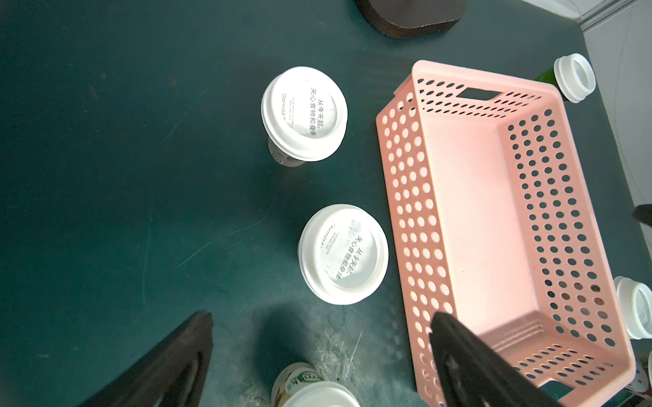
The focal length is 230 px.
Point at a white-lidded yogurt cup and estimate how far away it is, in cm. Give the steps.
Position in the image: (304, 113)
Opposite edges: (294, 67), (315, 160)
Size in the image = sqrt((315 - 294)^2 + (160 - 67)^2) = 95 px
Real size: about 7.3 cm
Distance = focal length * real size / size in the image = 230 * 7.3 / 95 = 17.7 cm
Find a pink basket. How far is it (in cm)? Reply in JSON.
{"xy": [501, 256], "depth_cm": 32.6}
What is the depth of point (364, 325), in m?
0.245
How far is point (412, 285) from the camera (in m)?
0.246
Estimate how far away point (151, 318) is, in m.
0.186
